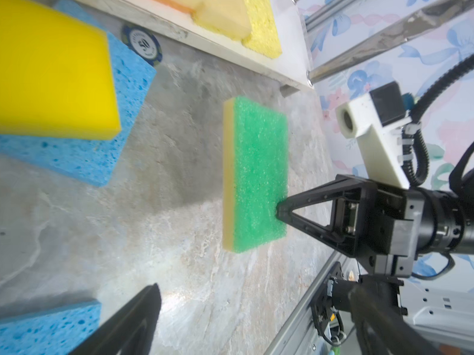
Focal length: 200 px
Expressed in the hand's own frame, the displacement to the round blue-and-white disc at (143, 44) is 11.3 centimetres left, 11.3 centimetres up and 18.7 centimetres forward.
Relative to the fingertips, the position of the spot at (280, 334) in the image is lower.
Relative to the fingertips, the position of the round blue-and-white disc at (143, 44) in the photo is higher.
